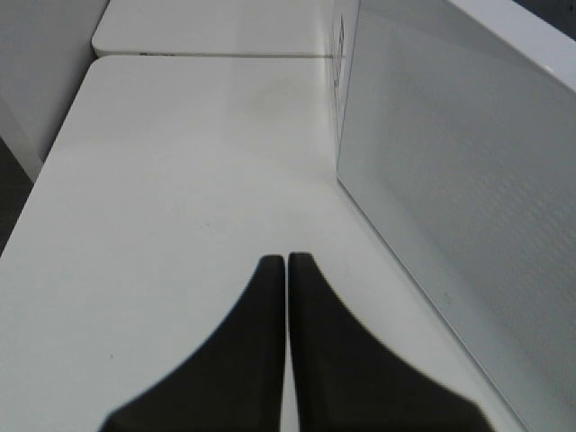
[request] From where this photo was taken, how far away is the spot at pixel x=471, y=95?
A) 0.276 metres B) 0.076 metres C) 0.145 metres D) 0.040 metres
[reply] A)
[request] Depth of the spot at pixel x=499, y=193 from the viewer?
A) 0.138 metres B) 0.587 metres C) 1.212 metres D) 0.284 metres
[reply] D)
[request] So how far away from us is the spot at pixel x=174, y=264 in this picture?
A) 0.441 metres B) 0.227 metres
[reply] A)
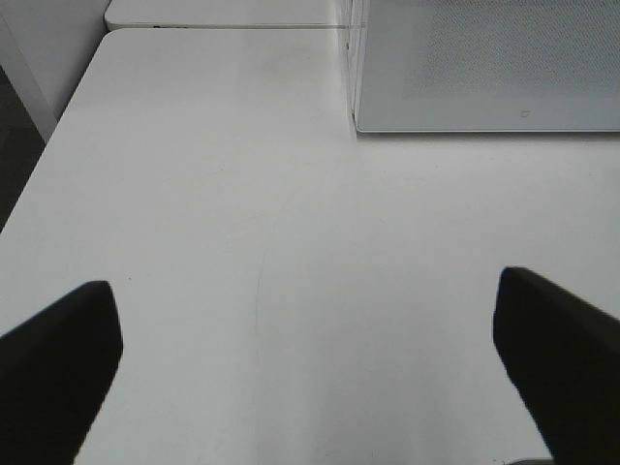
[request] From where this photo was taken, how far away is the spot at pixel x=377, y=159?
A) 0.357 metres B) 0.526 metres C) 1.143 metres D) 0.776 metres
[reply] B)
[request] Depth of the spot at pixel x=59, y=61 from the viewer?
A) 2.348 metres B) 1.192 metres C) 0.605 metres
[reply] C)
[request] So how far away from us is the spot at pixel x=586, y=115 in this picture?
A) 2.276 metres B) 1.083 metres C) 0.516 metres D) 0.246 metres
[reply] C)
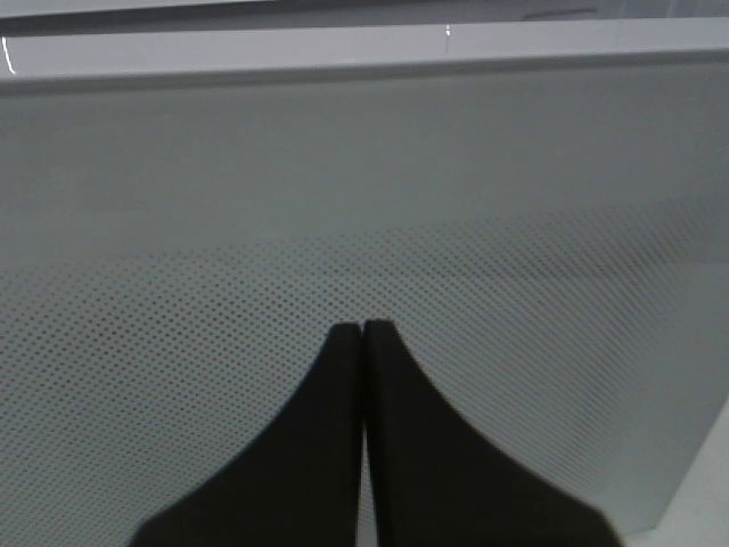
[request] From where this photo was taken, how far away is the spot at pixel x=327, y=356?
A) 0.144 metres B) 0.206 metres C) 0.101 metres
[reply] C)
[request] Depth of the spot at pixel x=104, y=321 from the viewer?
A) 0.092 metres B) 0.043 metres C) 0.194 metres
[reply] C)
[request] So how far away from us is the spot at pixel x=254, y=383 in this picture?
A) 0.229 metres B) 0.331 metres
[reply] A)
